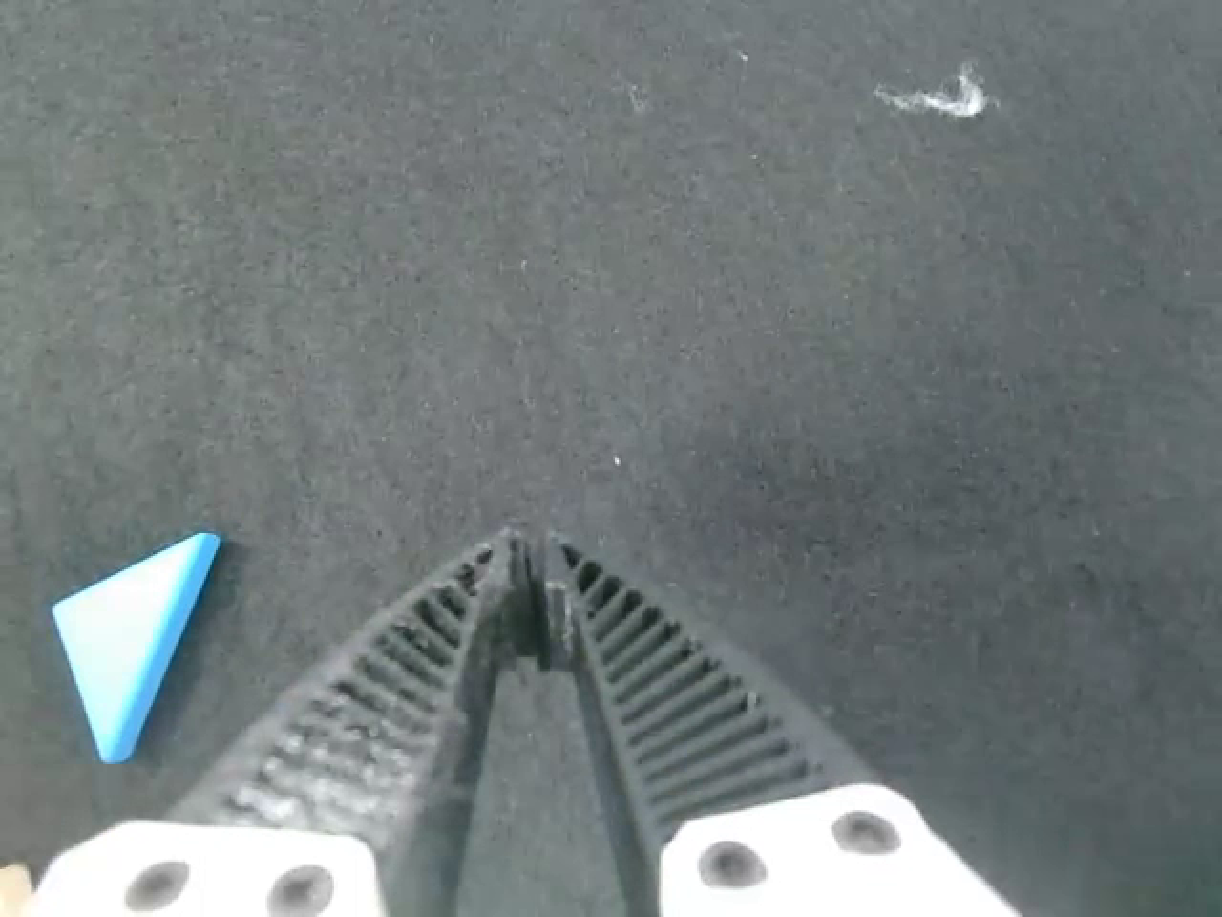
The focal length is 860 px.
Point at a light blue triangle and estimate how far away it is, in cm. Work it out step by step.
Location: (136, 642)
Edge pixels: (56, 604), (172, 653)
Size in pixels = √((172 − 56)² + (653 − 604)²) = 126 px
True size ≈ 2.6 cm
Depth = focal length × true size / size in pixels = 860 × 2.6 / 126 = 17.7 cm
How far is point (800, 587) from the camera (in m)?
0.175
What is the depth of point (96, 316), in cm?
19.7
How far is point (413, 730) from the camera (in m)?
0.090
